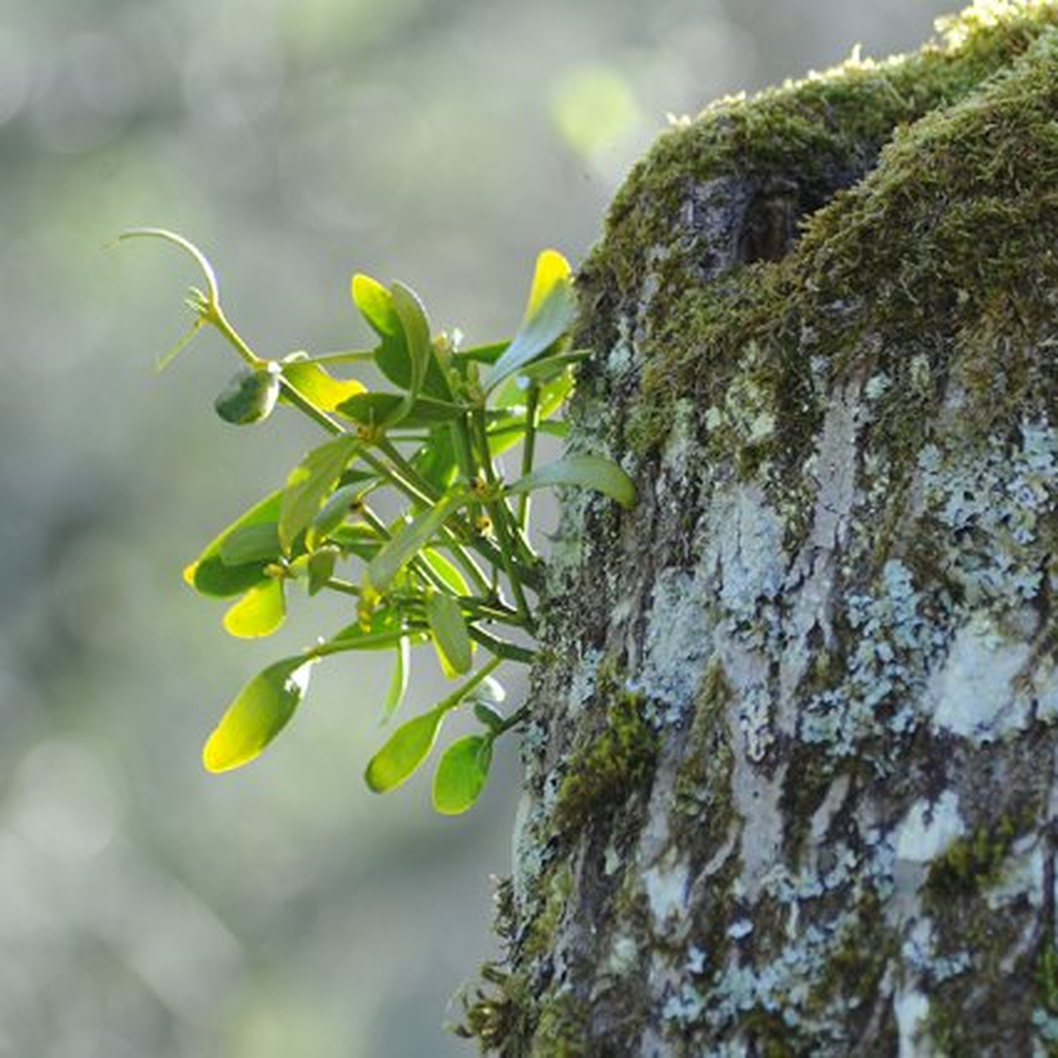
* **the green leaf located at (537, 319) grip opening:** 0.009 metres
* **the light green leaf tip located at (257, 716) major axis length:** 0.031 metres
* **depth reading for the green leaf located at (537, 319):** 0.510 metres
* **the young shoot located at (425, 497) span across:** 0.101 metres
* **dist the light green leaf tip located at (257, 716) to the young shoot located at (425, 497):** 0.058 metres
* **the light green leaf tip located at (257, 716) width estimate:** 0.012 metres
